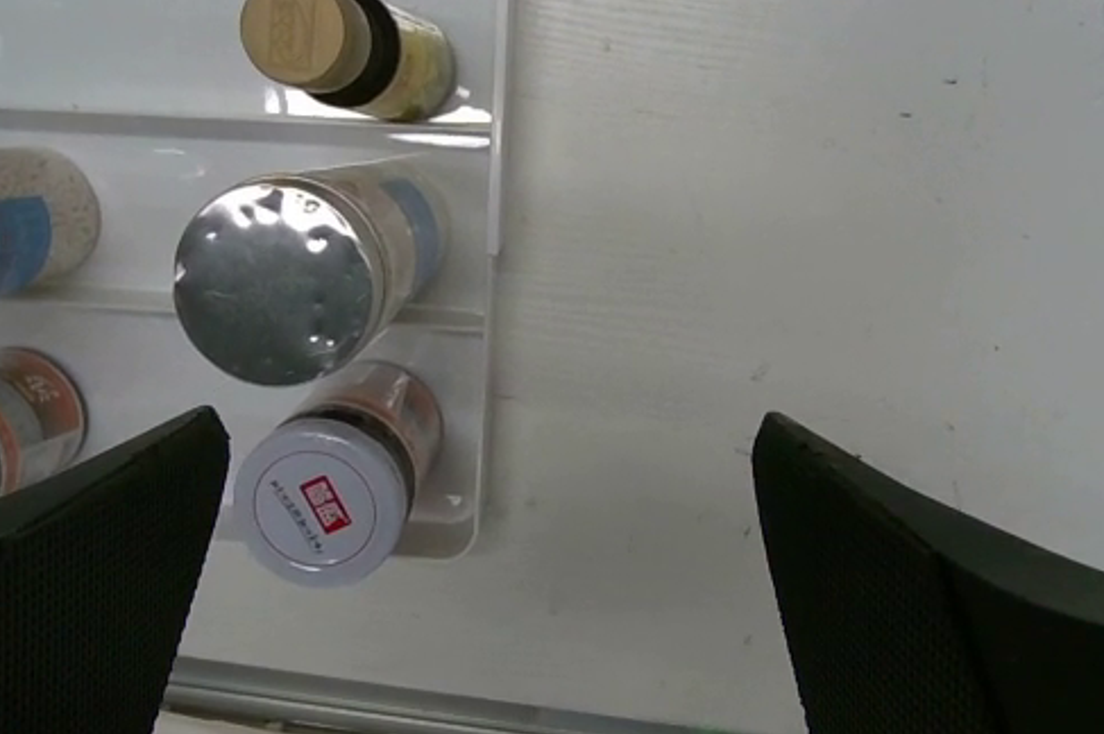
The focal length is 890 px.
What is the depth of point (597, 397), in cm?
40.0
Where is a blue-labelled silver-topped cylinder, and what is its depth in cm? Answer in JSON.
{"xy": [300, 266], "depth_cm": 23.8}
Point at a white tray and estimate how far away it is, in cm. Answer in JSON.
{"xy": [57, 16], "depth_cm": 37.5}
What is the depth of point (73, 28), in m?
0.375
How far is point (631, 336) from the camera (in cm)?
39.3
